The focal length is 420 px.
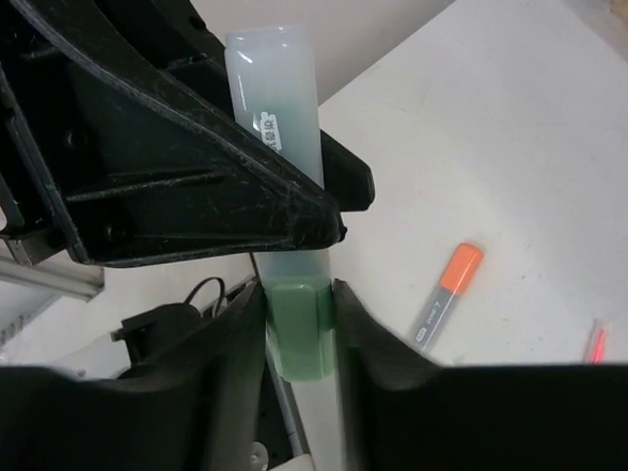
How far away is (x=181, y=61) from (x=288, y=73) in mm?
44

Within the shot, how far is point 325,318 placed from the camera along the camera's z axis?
138 mm

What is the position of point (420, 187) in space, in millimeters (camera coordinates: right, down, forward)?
(108, -49, 430)

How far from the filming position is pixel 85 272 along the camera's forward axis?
0.667 m

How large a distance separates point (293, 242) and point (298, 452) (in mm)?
351

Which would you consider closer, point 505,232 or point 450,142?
point 505,232

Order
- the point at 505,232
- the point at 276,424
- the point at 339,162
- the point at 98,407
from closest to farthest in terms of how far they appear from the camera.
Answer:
the point at 98,407 → the point at 339,162 → the point at 505,232 → the point at 276,424

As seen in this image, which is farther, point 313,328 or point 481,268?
point 481,268

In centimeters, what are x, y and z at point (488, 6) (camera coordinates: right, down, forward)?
(19.3, -25.3, 46.3)

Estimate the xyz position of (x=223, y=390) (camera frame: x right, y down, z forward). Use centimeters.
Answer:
(-1.6, 2.8, 7.5)

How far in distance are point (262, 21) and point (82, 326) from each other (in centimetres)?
53.1

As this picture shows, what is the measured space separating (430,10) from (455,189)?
0.268 meters

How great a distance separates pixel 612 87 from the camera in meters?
0.363

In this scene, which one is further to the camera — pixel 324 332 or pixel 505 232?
pixel 505 232

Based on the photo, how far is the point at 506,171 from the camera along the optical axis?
0.387 m

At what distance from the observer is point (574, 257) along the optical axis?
33.3 cm

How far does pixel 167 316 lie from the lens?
1.210 ft

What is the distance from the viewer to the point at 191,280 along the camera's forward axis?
0.563 m

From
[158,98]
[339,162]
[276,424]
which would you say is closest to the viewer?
[158,98]

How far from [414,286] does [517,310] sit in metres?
0.090

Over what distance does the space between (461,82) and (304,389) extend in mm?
358

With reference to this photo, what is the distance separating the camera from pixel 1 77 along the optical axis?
0.107 m

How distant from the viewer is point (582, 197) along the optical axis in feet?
1.132
